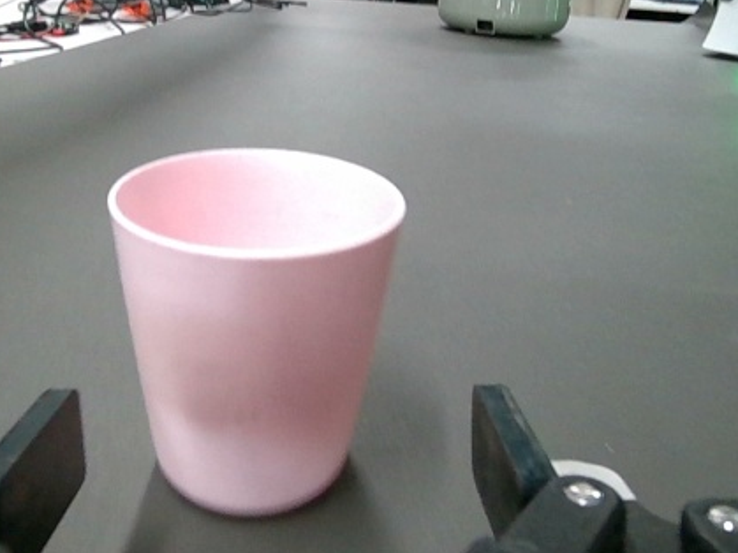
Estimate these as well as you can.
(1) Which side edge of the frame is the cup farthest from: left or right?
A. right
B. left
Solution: A.
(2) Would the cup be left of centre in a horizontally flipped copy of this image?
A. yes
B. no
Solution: B.
